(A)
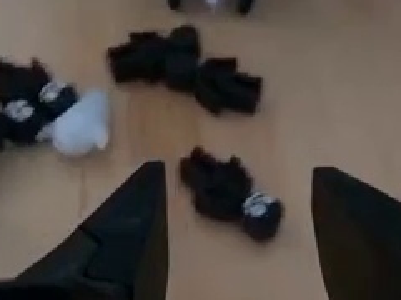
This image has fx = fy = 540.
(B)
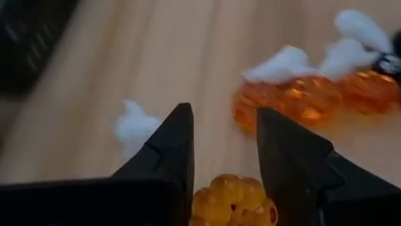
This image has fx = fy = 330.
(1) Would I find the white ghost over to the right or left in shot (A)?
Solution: left
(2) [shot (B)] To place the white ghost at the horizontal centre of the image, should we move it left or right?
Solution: left
